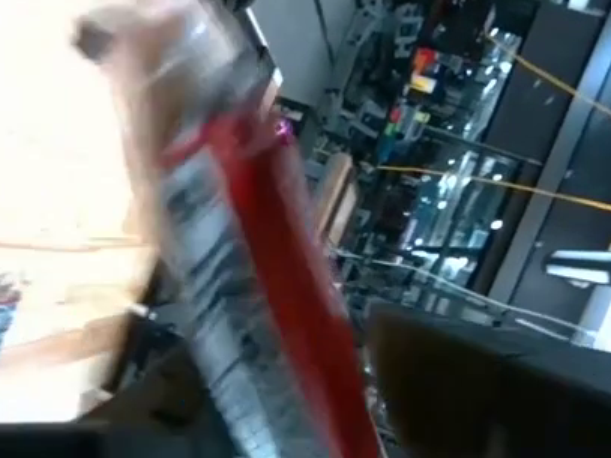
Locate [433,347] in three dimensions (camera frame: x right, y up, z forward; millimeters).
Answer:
(19, -18, 76)

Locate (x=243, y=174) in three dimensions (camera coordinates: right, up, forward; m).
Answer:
(-0.009, 0.008, 0.070)

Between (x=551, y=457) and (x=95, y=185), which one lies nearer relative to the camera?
(x=551, y=457)

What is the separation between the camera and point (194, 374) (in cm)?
7.0

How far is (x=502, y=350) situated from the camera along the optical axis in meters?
0.063

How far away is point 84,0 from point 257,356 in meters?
0.313

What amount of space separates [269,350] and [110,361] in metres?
0.526

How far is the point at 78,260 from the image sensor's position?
1.328 ft

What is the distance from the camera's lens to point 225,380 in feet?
0.243

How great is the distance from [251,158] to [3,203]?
0.300 m

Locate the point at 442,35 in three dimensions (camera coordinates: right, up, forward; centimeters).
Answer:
(119.1, 171.0, 445.6)

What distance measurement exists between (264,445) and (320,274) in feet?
0.096

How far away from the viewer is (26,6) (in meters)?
0.265

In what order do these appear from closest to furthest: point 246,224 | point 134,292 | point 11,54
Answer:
point 246,224 < point 11,54 < point 134,292

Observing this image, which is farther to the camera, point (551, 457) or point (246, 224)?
point (246, 224)

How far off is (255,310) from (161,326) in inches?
20.11

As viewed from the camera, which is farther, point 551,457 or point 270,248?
point 270,248

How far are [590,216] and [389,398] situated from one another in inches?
207.10

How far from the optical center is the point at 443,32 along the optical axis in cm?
444.9

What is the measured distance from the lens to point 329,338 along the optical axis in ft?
0.249

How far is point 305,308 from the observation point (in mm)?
74

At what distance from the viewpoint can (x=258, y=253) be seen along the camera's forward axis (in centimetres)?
7.1

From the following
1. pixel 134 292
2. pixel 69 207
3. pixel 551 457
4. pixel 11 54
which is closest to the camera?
pixel 551 457
